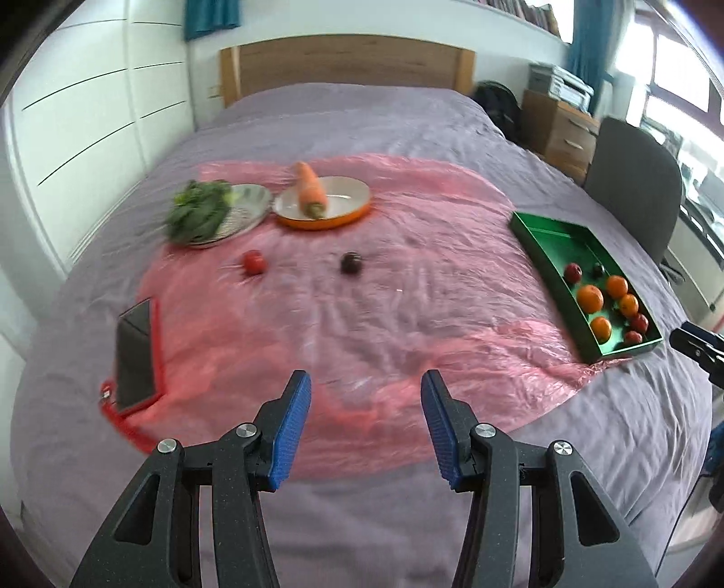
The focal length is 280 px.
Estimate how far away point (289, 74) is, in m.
1.173
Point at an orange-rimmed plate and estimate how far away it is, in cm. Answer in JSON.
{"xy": [349, 213], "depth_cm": 40.6}
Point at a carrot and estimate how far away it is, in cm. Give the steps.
Location: (311, 188)
Edges: (296, 193), (324, 188)
Span in pixels = √((324 − 296)² + (193 − 188)²) = 28 px
Actual span ≈ 4.4 cm
Depth = focal length × actual span / span in pixels = 280 × 4.4 / 28 = 44.0 cm
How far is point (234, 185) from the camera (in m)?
0.488
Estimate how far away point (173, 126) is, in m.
1.092
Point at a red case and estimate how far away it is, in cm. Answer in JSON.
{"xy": [134, 358], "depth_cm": 24.6}
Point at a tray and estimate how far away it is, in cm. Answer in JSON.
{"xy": [543, 229], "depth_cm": 44.6}
